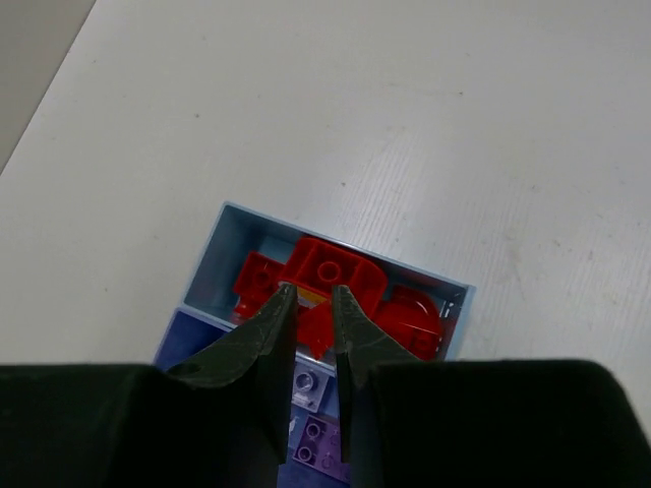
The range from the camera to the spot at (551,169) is 307 mm.
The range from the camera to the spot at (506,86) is 327 mm.
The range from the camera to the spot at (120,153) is 367 mm.
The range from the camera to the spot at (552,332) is 283 mm.
